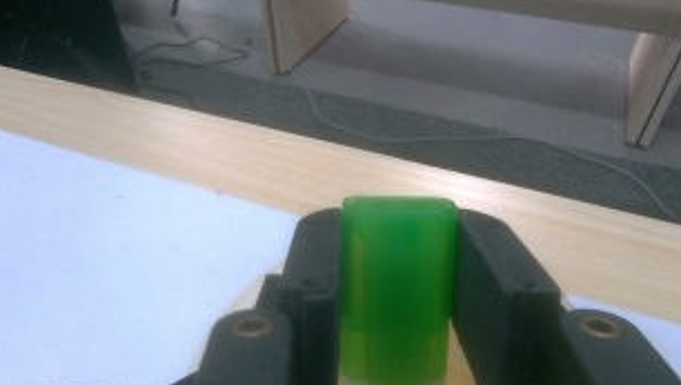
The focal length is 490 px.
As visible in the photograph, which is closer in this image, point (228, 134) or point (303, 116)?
point (228, 134)

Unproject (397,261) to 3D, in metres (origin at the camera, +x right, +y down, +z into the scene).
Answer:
(0.011, 0.013, 0.091)

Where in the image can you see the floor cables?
[388, 139]

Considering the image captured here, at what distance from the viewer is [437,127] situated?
4.805 ft

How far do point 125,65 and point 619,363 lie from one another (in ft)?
4.75

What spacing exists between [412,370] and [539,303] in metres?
0.03

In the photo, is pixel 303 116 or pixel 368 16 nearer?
pixel 303 116

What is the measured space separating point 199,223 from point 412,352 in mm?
211

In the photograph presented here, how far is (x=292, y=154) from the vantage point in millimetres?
353

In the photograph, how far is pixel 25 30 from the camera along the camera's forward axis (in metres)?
1.25

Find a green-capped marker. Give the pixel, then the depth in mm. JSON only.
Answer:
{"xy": [397, 283], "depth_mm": 91}

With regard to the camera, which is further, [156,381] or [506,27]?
[506,27]

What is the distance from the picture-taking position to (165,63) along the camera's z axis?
1.79 metres

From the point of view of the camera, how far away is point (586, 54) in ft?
5.86

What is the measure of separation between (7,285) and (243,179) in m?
0.15

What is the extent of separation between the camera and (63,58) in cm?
132.2

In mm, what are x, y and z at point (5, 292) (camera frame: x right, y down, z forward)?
(-171, 51, 248)

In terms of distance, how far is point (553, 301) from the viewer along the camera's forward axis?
0.232ft

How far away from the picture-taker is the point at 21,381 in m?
0.21
